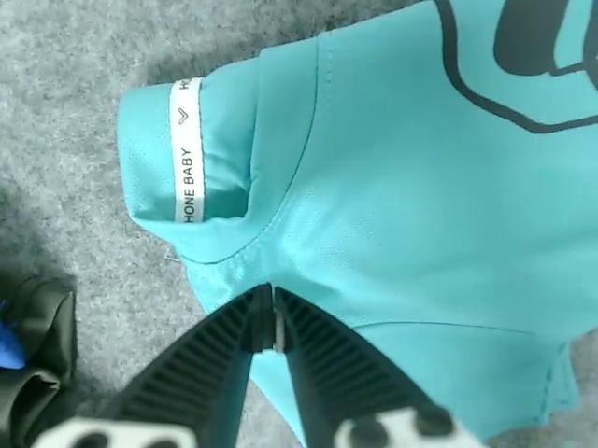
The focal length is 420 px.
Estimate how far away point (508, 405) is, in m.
0.185
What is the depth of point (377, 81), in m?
0.140
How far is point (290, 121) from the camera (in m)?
0.145
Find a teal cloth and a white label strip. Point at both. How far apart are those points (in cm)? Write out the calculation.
Teal cloth: at (420, 205), depth ≈ 15.5 cm
White label strip: at (187, 149), depth ≈ 14.4 cm
Gap in the image plane ≈ 8.5 cm
Depth gap = 15.5 - 14.4 = 1.1 cm
Distance = √(gap in the image plane² + depth gap²) = √(8.5² + 1.1²) = 8.6 cm
